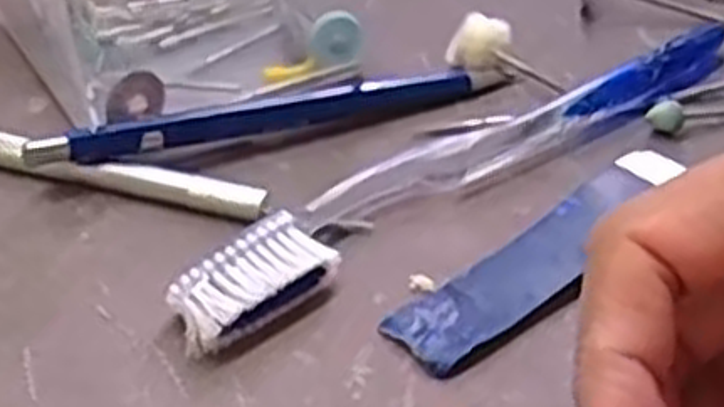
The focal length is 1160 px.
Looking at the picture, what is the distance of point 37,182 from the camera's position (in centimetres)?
29.0

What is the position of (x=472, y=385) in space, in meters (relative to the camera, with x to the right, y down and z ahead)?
(0.023, 0.038, 0.246)

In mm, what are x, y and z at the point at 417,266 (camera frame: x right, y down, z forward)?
(13, 15, 273)

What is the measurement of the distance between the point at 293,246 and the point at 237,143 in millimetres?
49

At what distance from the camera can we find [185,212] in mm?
282

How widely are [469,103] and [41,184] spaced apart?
0.118m

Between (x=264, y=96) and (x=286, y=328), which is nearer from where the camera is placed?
(x=286, y=328)

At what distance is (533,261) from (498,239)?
1.5 centimetres

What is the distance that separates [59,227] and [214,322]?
57 mm

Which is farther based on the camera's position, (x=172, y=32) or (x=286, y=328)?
(x=172, y=32)

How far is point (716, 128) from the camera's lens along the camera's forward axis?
0.320m

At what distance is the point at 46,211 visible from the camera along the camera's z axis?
0.283 meters

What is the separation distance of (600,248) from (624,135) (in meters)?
0.125

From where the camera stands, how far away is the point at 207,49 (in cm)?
32.5

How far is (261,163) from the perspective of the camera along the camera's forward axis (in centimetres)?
29.9

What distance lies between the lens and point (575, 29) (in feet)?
1.177

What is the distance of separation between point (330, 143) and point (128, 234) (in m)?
0.060

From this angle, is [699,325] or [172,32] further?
[172,32]

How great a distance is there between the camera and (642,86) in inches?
12.55

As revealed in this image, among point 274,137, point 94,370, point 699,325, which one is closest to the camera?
point 699,325

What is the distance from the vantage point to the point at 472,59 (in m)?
0.328

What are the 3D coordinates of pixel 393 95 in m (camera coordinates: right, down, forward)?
(0.009, -0.030, 0.316)

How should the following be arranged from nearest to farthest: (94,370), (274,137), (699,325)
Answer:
1. (699,325)
2. (94,370)
3. (274,137)
